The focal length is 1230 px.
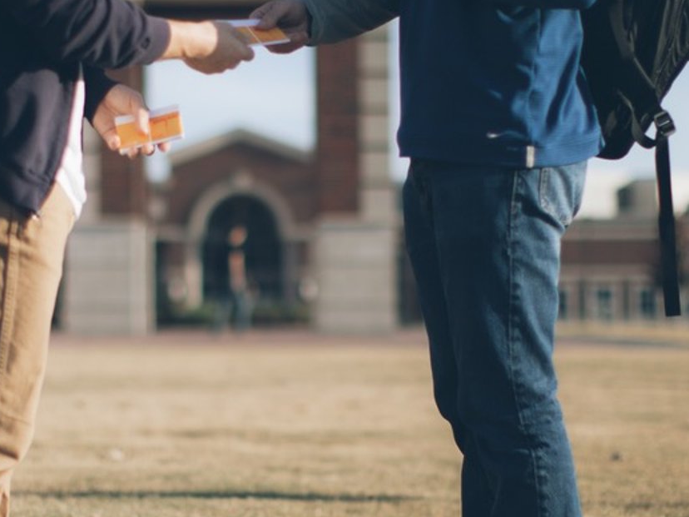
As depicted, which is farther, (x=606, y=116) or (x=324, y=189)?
(x=324, y=189)

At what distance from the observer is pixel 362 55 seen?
90.0 feet

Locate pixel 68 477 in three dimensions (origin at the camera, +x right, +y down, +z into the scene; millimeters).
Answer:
(-1344, 1066, 5910)

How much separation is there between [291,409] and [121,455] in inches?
138

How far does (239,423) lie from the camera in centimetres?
899

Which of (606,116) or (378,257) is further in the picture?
(378,257)

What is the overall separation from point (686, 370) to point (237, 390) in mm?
6838

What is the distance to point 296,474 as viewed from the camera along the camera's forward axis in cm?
615

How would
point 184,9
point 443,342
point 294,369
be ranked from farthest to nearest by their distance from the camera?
point 184,9 > point 294,369 > point 443,342

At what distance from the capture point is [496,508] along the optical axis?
9.25ft

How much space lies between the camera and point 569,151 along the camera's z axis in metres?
2.83

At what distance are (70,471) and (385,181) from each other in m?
21.5

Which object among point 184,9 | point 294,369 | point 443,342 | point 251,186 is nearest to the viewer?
point 443,342

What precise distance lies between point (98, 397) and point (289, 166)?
49.0 meters

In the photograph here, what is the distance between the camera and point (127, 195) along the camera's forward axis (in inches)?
1086

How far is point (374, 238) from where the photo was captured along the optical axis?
27623 mm

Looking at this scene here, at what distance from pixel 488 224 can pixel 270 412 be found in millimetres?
7357

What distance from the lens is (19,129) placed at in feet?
8.23

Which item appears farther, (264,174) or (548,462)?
(264,174)

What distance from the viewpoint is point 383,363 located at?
17664 millimetres

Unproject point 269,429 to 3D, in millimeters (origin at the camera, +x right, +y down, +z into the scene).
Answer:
(-532, 1202, 8625)

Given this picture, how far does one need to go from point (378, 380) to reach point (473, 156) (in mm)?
11526

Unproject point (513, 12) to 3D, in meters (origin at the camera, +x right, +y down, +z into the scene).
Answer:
(0.38, -0.55, 2.81)
